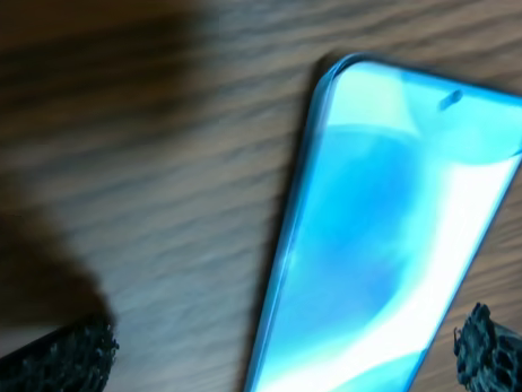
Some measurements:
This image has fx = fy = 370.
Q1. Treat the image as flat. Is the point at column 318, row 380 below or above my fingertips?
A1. In the image, the point at column 318, row 380 is below the fingertips.

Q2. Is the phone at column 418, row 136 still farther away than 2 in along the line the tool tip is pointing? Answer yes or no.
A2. no

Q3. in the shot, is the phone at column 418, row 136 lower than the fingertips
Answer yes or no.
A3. No.

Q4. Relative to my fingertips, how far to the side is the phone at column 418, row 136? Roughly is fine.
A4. Seen from the wrist camera, the phone at column 418, row 136 is offset from the fingertips by 3 cm to the right.

